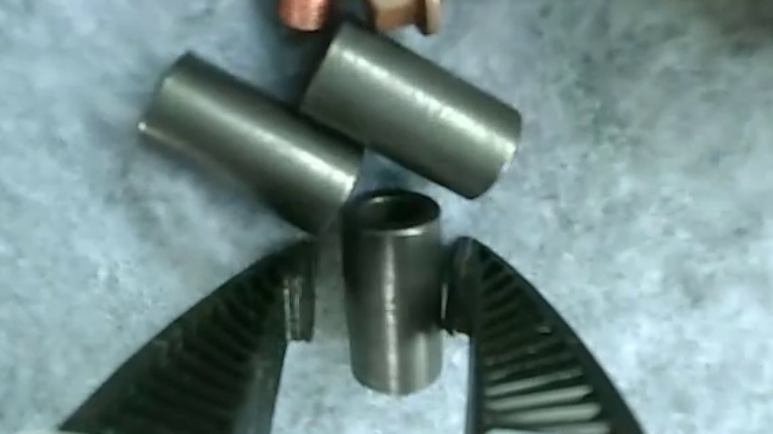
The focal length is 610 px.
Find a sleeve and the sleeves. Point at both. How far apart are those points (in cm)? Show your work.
Sleeve: pixel (392, 328), depth ~ 10.6 cm
Sleeves: pixel (411, 108), depth ~ 9.6 cm
Gap in the image plane ~ 3.7 cm
Depth gap = 10.6 - 9.6 = 1.0 cm
Total distance = sqrt(gap in the image plane**2 + depth gap**2) = sqrt(3.7**2 + 1.0**2) = 3.8 cm
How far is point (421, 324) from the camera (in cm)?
10.8
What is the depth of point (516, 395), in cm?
8.4
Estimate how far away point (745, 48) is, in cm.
11.0
